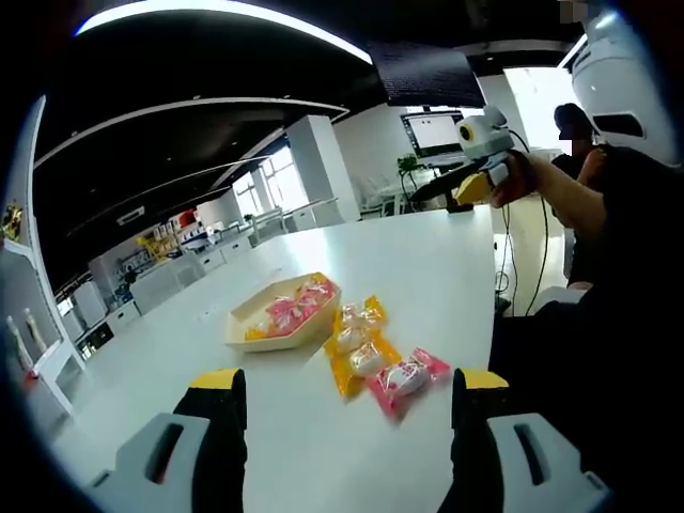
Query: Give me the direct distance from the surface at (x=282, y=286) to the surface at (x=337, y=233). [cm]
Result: 48.4 centimeters
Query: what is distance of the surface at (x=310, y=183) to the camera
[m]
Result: 4.348 meters
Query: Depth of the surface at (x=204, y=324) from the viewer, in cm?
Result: 44.1 centimeters
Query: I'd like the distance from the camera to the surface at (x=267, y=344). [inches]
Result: 10.5 inches
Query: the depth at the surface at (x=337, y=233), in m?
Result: 0.893 meters
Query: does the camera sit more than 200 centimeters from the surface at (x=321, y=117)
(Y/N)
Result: Y
